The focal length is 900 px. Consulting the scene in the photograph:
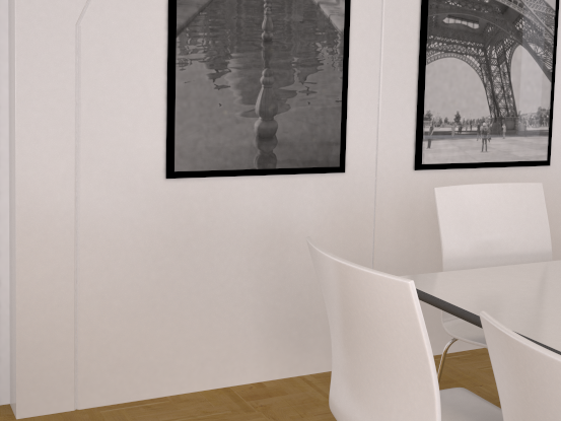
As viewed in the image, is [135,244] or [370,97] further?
[370,97]

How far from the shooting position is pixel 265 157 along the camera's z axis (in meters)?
3.68

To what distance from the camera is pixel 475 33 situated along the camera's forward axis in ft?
13.1

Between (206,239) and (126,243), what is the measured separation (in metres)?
0.32

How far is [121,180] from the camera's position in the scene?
3.47 metres

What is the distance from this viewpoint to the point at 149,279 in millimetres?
3586

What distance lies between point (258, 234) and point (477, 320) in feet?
5.22

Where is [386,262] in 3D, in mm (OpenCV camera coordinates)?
(472, 231, 4021)

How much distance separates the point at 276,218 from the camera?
12.4 feet

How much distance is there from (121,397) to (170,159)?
94cm

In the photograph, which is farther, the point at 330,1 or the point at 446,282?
the point at 330,1

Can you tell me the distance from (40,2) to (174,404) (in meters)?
1.60

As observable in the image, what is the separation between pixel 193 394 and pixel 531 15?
228 centimetres

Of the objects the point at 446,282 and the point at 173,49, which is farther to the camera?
the point at 173,49

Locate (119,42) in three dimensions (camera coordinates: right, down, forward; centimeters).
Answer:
(-60, -63, 338)

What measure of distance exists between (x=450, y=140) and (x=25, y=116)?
184 cm

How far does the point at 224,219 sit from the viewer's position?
3671 mm

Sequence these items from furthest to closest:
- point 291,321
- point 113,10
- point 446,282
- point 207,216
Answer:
point 291,321, point 207,216, point 113,10, point 446,282

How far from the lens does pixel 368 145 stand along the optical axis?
12.8 ft

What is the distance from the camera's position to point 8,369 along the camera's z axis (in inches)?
141

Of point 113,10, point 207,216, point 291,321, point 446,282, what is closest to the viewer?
point 446,282

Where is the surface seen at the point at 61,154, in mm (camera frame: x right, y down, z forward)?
(-799, -207, 3367)

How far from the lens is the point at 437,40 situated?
3.93 meters
